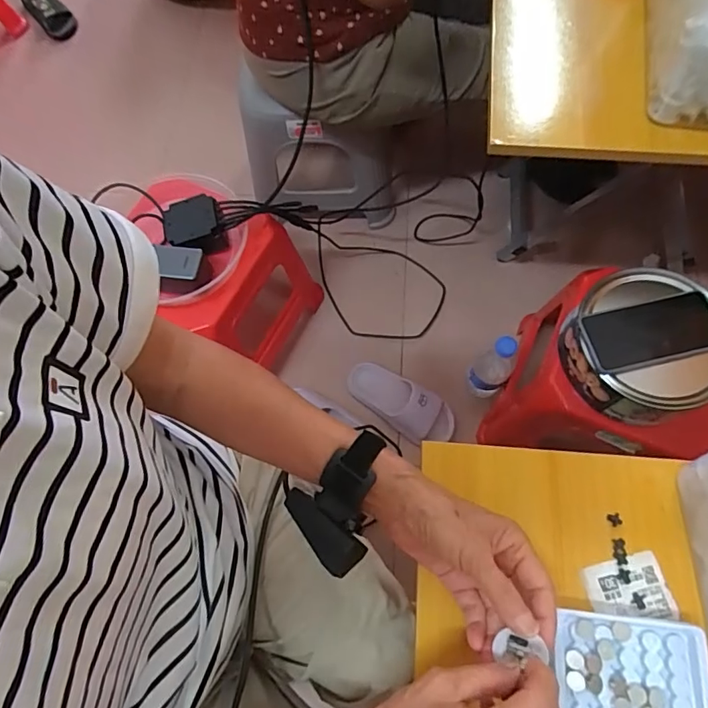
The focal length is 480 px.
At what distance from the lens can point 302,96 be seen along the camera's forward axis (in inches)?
28.83

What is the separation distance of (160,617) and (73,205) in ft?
0.845

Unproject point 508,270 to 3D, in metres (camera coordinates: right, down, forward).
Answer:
(0.332, -0.180, 1.025)

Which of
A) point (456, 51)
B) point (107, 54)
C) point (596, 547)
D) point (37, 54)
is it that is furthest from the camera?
point (107, 54)

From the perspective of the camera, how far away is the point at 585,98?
2.391ft

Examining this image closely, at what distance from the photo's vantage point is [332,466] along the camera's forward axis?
0.346m

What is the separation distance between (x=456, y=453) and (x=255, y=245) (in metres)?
0.515

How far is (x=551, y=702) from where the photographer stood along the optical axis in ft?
0.808

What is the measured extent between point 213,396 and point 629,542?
333mm

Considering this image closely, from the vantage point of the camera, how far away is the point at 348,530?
0.354 meters

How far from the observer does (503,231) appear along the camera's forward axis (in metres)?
1.098

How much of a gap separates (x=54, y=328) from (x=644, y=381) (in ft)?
2.230

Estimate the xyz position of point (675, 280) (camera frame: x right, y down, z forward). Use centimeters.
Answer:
(40.6, -9.2, 60.3)

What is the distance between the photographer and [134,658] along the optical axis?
11.39 inches

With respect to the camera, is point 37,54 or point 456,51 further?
point 37,54

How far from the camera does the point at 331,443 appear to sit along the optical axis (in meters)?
0.350

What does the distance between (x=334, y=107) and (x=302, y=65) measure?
8.3 cm

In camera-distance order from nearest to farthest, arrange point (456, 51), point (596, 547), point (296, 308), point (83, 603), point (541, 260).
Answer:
1. point (83, 603)
2. point (596, 547)
3. point (456, 51)
4. point (296, 308)
5. point (541, 260)

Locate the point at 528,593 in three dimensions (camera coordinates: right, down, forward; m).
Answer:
(0.117, 0.160, 0.319)

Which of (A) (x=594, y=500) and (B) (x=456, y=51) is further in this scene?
(B) (x=456, y=51)

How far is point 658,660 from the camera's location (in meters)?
0.315

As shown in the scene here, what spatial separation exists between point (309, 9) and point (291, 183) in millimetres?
576

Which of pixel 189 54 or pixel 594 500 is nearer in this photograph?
pixel 594 500
